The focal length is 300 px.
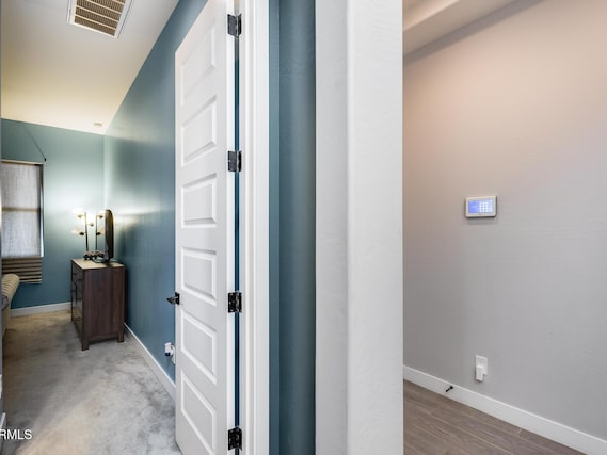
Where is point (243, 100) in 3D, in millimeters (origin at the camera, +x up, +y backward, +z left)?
(507, -1209, 239)

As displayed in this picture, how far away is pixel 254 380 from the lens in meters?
1.18

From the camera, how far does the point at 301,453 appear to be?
1.08 m

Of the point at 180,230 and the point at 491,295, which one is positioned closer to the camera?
the point at 180,230

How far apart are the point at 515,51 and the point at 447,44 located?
505mm

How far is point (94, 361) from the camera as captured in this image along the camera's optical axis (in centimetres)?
287

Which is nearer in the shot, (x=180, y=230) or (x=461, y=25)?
(x=180, y=230)

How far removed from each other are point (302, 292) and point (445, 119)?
202 cm

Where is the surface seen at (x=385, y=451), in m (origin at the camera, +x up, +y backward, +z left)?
(-0.68, -0.92, -0.25)

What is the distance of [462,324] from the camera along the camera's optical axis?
2.28 metres

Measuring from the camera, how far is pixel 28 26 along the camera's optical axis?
241 cm

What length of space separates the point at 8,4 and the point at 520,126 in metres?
3.68

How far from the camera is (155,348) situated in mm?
2619

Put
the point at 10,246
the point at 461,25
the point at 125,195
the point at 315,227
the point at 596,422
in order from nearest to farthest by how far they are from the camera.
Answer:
the point at 315,227 < the point at 596,422 < the point at 461,25 < the point at 125,195 < the point at 10,246

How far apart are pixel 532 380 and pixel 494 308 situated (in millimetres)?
463

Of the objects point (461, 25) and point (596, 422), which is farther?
point (461, 25)

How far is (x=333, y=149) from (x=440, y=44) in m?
2.17

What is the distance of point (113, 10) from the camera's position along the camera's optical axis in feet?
7.26

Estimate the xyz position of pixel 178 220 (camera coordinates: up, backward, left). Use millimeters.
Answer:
(45, -1804, 748)

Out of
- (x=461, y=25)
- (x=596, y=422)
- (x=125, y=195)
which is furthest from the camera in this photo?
(x=125, y=195)

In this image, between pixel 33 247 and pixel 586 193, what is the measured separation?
21.2 feet

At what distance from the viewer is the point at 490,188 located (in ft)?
7.09

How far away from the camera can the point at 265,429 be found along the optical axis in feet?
3.89
